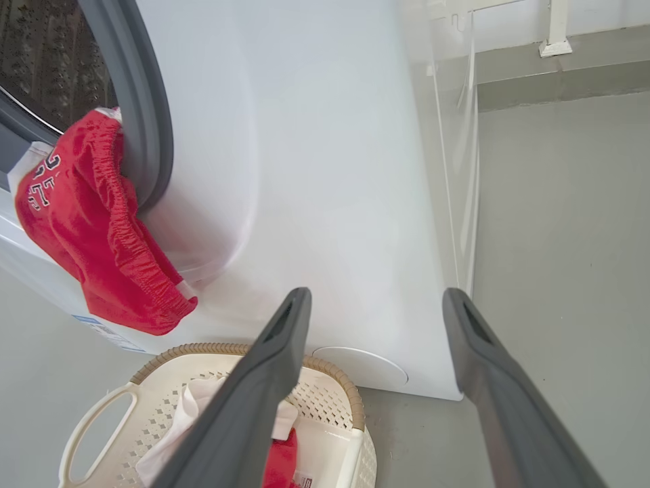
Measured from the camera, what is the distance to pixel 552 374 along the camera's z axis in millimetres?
351

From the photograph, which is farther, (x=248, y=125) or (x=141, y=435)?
(x=141, y=435)

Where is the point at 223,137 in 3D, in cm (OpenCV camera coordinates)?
(-6.0, -6.4, 20.6)

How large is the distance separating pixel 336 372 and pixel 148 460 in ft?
0.785

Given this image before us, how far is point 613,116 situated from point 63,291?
1.011 meters

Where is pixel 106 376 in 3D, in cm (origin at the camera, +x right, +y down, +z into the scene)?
(-38.6, 23.5, 62.7)

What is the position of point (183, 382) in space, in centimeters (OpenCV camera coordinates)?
(-16.5, 16.3, 40.9)

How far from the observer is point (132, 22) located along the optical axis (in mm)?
174

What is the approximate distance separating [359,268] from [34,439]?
0.691 meters

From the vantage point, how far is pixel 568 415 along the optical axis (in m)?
0.317

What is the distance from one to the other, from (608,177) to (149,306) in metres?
0.691

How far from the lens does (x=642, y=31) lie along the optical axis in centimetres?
68.1

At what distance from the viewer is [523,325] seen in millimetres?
404

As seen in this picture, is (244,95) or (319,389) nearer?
(244,95)

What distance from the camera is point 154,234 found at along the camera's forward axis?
31.5 cm

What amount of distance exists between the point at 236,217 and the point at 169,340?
32.5 centimetres

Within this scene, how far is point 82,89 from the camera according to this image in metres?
0.492

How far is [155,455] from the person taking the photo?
372 mm

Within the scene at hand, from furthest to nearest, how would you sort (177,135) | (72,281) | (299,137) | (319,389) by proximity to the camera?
(72,281) → (319,389) → (177,135) → (299,137)

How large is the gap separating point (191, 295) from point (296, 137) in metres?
0.178

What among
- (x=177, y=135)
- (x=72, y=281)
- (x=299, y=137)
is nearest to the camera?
(x=299, y=137)

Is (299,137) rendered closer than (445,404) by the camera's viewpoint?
Yes

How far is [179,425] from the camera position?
0.375 m
